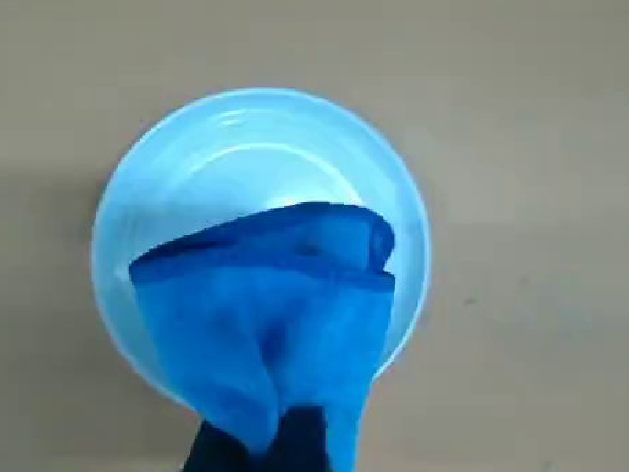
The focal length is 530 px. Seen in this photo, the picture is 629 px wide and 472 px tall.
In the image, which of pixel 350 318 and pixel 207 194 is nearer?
pixel 350 318

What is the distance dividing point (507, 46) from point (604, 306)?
18.8 cm

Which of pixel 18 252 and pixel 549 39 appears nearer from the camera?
pixel 18 252

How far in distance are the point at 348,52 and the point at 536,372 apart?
0.812 ft

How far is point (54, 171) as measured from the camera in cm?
31.2

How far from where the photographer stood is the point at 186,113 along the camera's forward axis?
11.85 inches

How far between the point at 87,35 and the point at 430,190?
8.91 inches

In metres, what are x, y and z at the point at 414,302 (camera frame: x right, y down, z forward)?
(0.061, 0.041, 0.327)

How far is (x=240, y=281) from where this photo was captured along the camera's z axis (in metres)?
0.138

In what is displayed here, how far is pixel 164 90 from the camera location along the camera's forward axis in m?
0.319

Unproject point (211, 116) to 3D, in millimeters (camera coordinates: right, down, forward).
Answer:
(-60, -69, 309)

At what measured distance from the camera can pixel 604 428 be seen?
0.378m

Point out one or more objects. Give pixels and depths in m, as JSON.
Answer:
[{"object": "cloth", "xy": [267, 332], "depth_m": 0.138}, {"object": "plastic plate", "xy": [253, 154], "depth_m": 0.323}]

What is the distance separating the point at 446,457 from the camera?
0.362 m

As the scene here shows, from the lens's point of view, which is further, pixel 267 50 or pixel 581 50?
pixel 581 50

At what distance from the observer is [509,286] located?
0.360m

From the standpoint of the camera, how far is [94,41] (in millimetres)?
311

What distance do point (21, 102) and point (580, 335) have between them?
0.389 m
